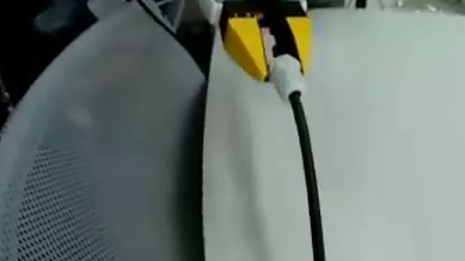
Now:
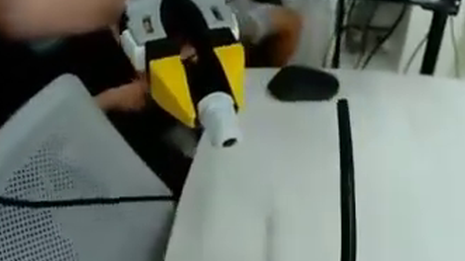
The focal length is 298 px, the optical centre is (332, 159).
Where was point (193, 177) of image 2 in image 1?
[213, 66]
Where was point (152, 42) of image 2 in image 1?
moved
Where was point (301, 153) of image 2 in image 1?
hidden
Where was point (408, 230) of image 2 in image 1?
[351, 71]
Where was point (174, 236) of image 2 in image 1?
[210, 89]
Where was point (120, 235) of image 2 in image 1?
[178, 84]
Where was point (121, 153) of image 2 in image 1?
[174, 44]
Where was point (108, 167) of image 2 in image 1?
[169, 49]
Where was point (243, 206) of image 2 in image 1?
hidden
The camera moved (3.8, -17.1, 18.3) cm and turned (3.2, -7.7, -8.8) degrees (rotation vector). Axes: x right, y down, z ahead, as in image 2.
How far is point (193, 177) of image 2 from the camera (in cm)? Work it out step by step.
In image 1: (213, 66)
Lens distortion: too large to triangulate
Depth ≈ 29.4 cm
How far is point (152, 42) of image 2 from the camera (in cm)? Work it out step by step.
In image 1: it moved, so can't triangulate
Depth ≈ 15.6 cm
